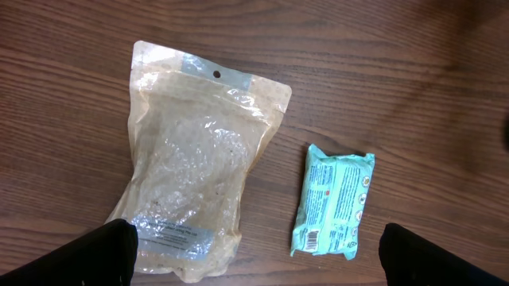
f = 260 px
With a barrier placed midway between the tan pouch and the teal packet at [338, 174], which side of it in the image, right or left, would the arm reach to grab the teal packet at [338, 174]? right
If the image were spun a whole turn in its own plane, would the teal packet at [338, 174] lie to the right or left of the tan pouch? right
